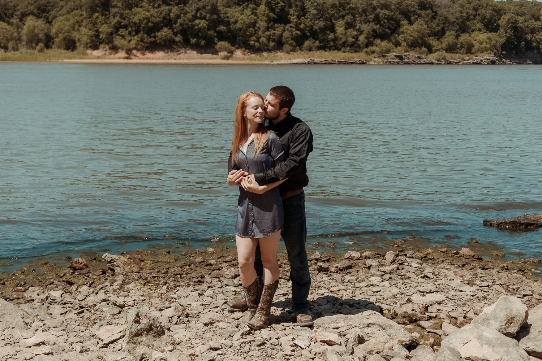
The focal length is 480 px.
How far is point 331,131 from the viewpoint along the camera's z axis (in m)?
21.4

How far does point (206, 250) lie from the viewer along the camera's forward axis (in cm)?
785

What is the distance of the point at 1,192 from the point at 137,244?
5202mm

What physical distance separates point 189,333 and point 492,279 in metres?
4.12

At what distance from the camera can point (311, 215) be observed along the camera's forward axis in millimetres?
10078

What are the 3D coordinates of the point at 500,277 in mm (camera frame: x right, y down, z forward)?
(3149, 1325, 6590)

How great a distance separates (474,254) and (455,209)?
307cm

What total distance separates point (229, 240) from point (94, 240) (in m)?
2.35

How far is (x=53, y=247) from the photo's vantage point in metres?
7.93

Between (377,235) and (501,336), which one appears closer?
(501,336)

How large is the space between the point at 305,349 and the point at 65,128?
19.1 metres

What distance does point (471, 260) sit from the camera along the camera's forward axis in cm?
732

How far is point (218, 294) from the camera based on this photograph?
19.3 feet

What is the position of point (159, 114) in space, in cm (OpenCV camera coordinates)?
(-609, -360, 2623)

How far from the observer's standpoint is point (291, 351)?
448cm

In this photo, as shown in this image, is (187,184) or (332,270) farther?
(187,184)

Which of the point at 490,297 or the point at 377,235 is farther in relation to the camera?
the point at 377,235

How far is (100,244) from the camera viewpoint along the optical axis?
817 centimetres

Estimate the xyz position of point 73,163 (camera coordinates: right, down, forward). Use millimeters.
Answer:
(-6021, -522, 14625)

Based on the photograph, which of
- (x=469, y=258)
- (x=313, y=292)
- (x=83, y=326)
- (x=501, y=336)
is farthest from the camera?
(x=469, y=258)

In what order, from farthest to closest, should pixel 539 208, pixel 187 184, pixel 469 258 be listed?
pixel 187 184 → pixel 539 208 → pixel 469 258

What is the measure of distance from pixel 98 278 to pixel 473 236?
642 cm

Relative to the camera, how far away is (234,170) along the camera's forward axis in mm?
4742
